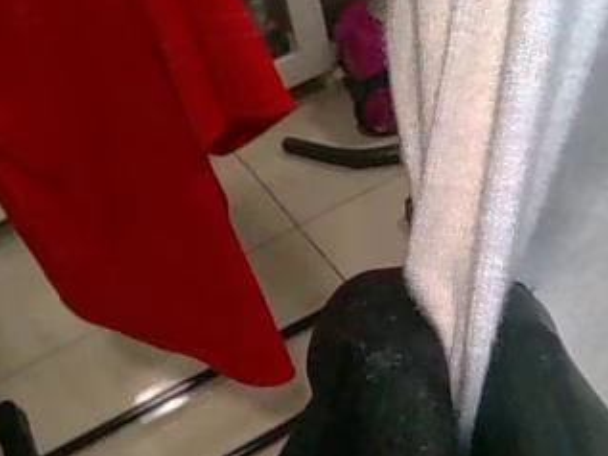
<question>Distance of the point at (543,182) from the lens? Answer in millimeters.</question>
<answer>69 millimeters.</answer>
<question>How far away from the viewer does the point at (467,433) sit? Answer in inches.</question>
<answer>The camera is 2.6 inches from the point at (467,433).</answer>
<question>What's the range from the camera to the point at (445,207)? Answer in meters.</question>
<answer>That's 0.071 meters.</answer>
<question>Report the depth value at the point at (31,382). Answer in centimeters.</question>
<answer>The depth is 106.9 centimeters.</answer>
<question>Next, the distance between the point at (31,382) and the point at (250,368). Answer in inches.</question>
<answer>Approximately 14.9 inches.</answer>
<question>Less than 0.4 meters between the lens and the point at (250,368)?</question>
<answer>nope</answer>
